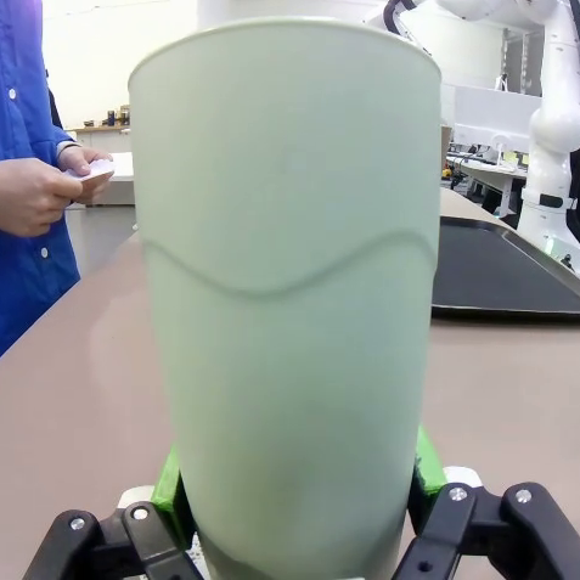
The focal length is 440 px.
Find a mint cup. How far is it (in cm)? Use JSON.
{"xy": [286, 135], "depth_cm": 6.1}
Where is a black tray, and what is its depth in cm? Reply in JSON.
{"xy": [494, 275], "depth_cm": 46.5}
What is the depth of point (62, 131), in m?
0.546
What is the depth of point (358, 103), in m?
0.062
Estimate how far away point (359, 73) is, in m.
0.060
